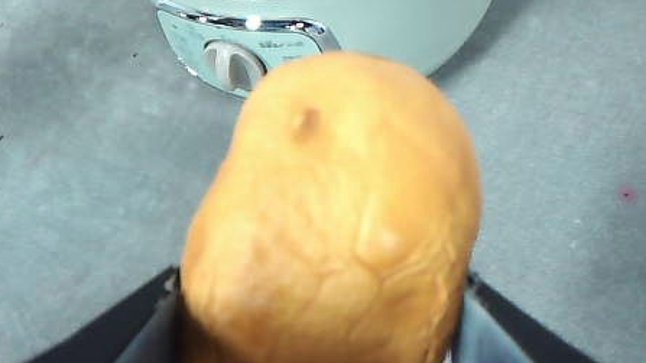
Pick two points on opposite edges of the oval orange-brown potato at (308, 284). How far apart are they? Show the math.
True span ≈ 4.7 cm
Edge pixels: (184, 256), (455, 318)
Apparent span = √((455 − 184)² + (318 − 256)²) = 278 px
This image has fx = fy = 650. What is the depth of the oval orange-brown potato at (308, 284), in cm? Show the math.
Distance = focal length × true span ÷ apparent span = 650 × 4.7 ÷ 278 = 11.0 cm
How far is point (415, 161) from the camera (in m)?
0.11
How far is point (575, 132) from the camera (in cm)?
41.2
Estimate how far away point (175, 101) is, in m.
0.49
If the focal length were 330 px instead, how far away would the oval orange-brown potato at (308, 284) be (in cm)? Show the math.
Distance = focal length × true span ÷ apparent span = 330 × 4.7 ÷ 278 = 5.6 cm
